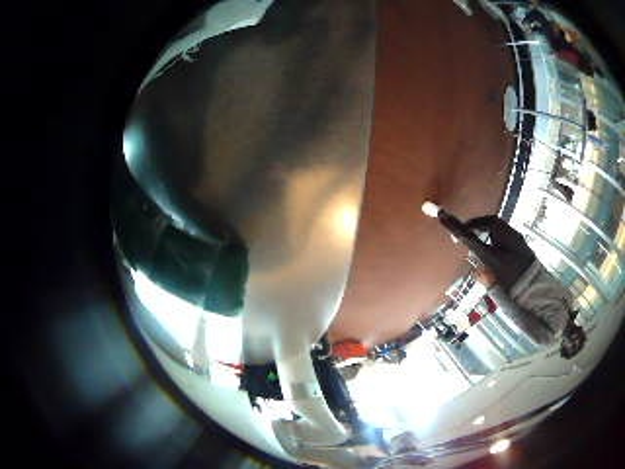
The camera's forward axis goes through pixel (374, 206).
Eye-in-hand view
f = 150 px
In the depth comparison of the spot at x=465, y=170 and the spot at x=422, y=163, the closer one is the spot at x=422, y=163.
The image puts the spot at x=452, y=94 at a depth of 83.8 cm.
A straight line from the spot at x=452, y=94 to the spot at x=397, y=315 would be 316.1 cm long.
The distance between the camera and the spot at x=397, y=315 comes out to 226.7 cm.
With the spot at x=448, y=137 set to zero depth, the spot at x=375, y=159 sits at -15.0 cm.
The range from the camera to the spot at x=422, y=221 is 129.7 cm.
